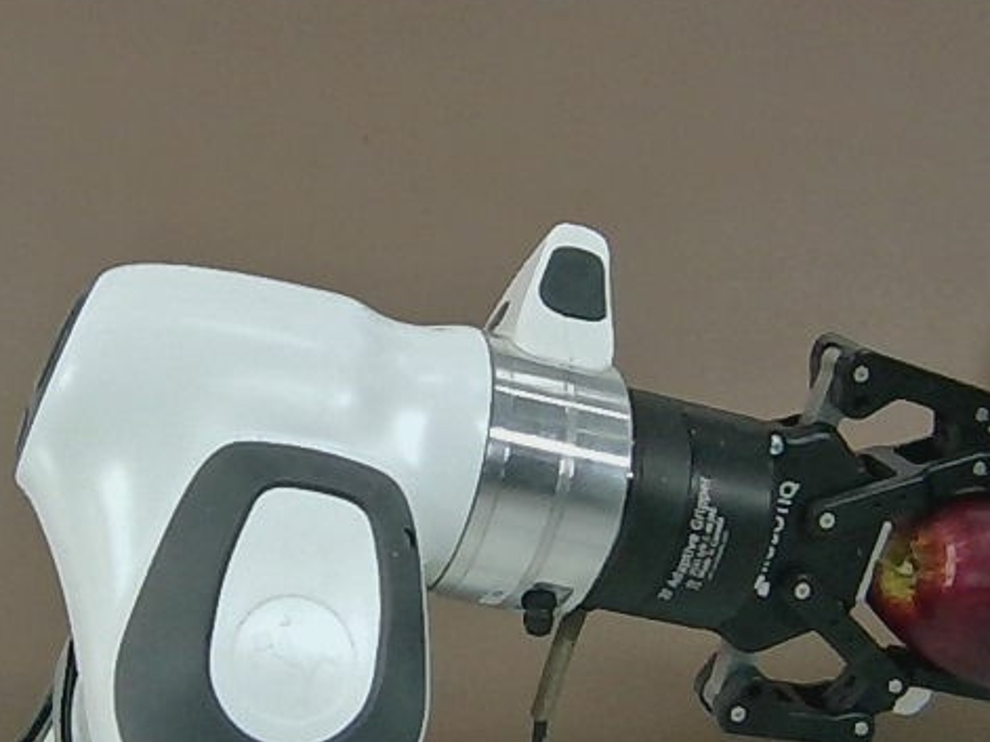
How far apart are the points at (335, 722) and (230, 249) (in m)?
0.550
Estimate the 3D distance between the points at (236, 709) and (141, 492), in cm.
7.0
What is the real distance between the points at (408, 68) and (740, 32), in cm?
21.5
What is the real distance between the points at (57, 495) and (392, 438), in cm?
9.9
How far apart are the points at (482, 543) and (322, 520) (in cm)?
6.4
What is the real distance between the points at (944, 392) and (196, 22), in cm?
58.2
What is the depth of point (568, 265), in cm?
49.0
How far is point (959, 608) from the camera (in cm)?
49.4
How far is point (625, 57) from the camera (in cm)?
91.9
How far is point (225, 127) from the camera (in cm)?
90.0
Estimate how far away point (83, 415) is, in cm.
41.3
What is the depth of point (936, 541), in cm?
50.2
